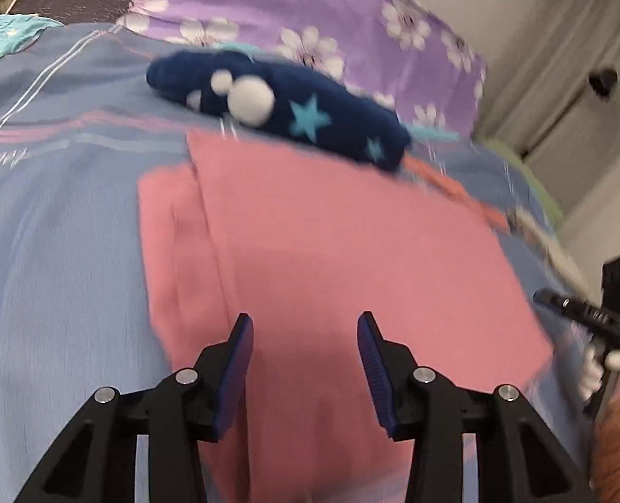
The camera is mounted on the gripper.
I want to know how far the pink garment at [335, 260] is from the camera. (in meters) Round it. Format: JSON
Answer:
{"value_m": 0.21}
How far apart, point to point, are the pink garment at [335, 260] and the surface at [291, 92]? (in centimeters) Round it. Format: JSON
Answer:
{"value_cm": 24}
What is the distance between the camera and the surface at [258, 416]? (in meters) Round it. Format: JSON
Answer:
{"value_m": 0.12}
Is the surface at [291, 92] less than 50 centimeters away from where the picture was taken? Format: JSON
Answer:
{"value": true}
